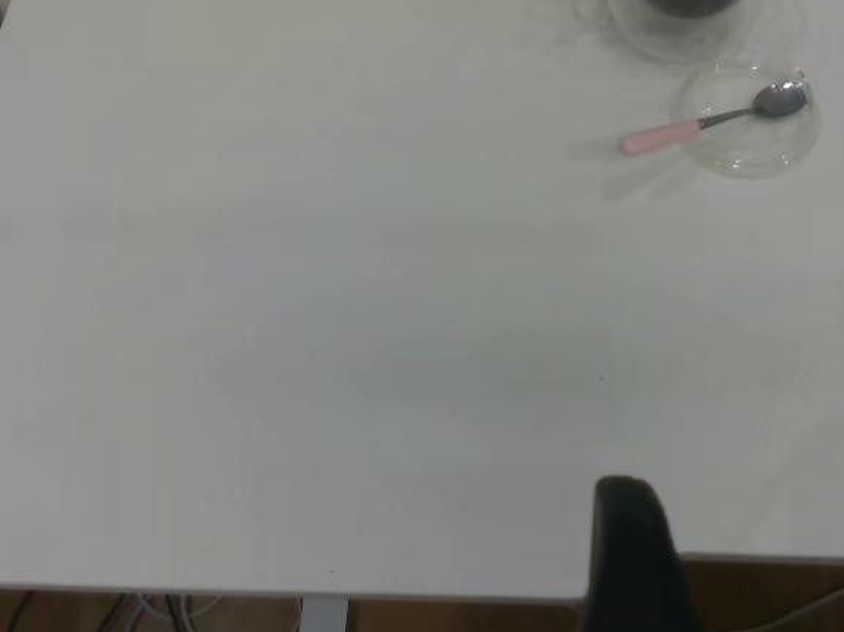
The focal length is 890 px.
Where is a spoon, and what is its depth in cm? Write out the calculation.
Location: (781, 98)
Edge pixels: (619, 143), (805, 93)
Size in pixels = sqrt((805 - 619)^2 + (143 - 93)^2) = 193 px
Physical size ≈ 12.3 cm
Distance from the camera = focal length * physical size / size in pixels = 890 * 12.3 / 193 = 56.7 cm
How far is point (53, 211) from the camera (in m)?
0.56
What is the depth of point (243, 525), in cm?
47.6
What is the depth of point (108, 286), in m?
0.54
